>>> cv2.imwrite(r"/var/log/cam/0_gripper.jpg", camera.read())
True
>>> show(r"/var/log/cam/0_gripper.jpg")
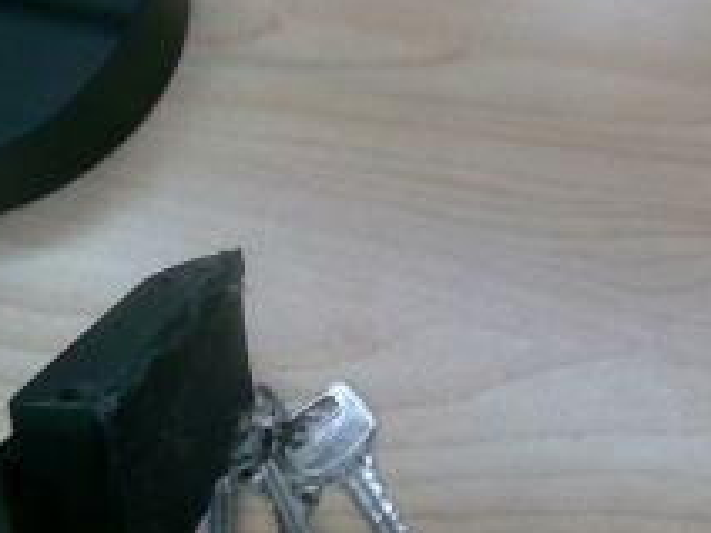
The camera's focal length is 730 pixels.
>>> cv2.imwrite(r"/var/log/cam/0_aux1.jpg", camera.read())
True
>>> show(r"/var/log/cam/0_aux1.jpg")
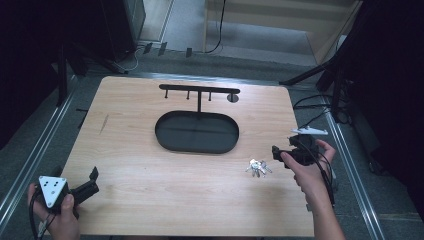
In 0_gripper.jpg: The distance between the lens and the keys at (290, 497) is 19.8 cm.
